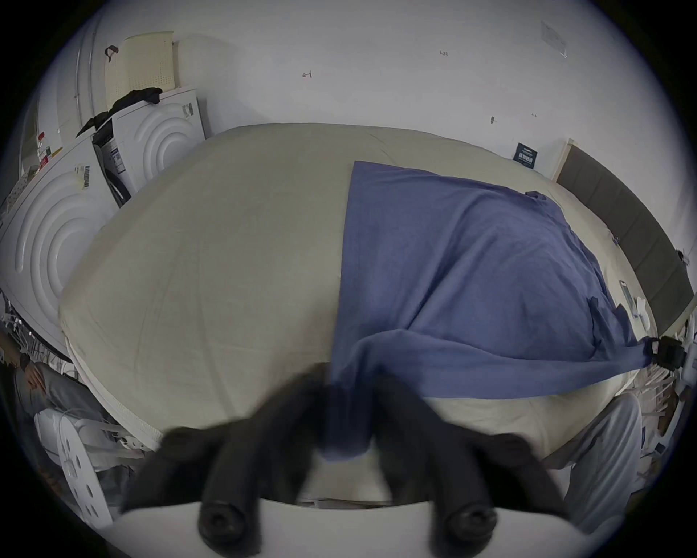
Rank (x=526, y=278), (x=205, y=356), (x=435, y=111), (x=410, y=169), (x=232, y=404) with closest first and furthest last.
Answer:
1. (x=232, y=404)
2. (x=205, y=356)
3. (x=526, y=278)
4. (x=410, y=169)
5. (x=435, y=111)

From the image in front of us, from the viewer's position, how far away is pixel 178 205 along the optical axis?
0.318 metres

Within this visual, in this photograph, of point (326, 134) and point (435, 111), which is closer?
point (326, 134)

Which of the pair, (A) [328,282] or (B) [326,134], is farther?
(B) [326,134]

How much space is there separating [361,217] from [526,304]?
254mm

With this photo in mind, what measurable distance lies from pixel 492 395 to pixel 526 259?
0.234m

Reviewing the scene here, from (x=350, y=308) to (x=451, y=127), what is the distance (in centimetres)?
115.1

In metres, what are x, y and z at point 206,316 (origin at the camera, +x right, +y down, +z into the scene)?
(-0.149, 0.038, 0.179)

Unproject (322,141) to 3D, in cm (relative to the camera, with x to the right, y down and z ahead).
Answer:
(-7.9, -42.1, 53.1)

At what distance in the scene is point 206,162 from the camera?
0.465 m

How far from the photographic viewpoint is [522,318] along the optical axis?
18.5cm

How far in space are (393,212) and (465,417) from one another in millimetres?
274

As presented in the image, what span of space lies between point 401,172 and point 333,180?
0.140 m

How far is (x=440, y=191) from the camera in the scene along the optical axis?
347 millimetres

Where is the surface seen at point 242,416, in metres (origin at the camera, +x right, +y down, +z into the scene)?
(-0.085, 0.109, 0.127)

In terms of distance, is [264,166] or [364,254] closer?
[364,254]

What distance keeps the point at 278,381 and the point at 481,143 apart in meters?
1.333

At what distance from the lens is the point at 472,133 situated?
79.1 cm

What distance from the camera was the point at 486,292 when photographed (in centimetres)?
20.8

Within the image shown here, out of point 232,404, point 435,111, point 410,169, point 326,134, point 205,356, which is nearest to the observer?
point 232,404

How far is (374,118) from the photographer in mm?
825

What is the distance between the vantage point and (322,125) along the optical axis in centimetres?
74.1

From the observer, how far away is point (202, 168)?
43.5 cm
